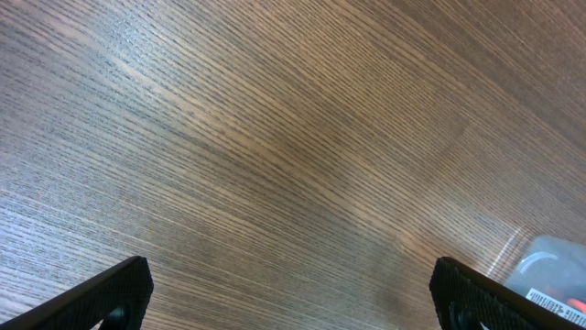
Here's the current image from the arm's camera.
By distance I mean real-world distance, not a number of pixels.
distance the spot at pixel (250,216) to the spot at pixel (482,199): 0.17 metres
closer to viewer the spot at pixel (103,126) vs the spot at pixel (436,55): The spot at pixel (103,126)
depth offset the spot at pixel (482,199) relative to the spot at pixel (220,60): 0.06 metres
